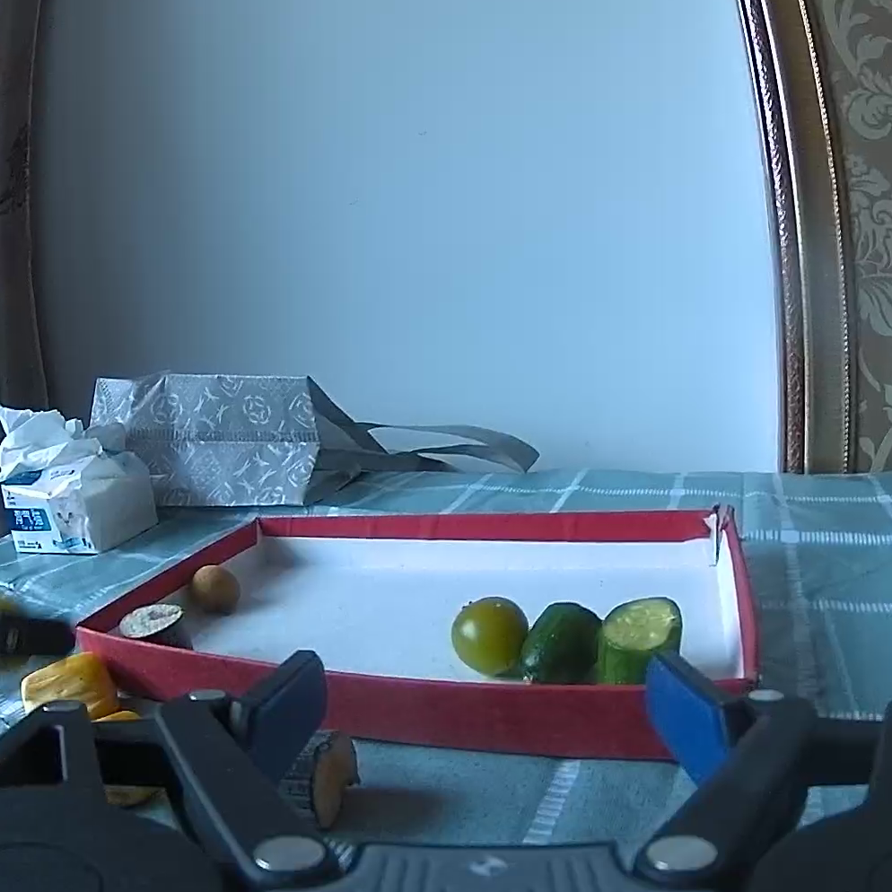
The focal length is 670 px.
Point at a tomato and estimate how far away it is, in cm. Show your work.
Position in the image: (487, 634)
Edge pixels: (453, 622), (521, 645)
Span in pixels = √((521 − 453)² + (645 − 622)²) = 72 px
True span ≈ 3.2 cm
Distance from the camera = focal length × true span / span in pixels = 670 × 3.2 / 72 = 29.8 cm
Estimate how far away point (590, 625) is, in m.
0.277
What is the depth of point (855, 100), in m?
0.509
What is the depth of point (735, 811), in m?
0.063
